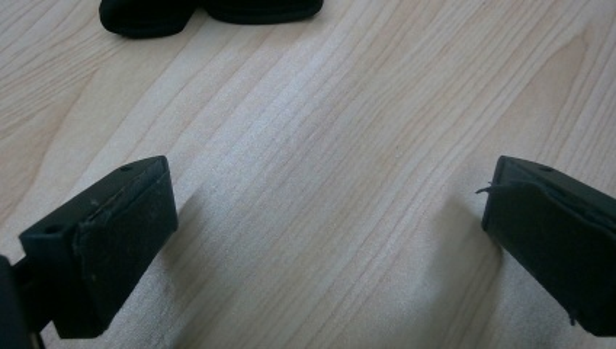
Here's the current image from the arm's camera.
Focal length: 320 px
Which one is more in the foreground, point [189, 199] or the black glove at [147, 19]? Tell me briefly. For point [189, 199] versus the black glove at [147, 19], closer to the camera is point [189, 199].
